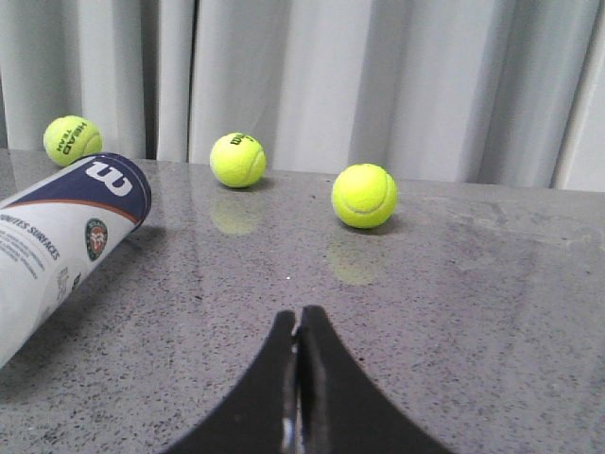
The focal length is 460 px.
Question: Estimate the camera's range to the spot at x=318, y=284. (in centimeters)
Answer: about 36.9 centimeters

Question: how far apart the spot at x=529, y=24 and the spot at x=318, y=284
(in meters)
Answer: about 0.495 meters

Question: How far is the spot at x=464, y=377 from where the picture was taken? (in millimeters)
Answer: about 279 millimeters

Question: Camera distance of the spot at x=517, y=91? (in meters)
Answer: about 0.653 meters

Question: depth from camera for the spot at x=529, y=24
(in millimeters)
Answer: about 624 millimeters

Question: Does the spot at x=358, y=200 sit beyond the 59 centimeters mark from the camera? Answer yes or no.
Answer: no

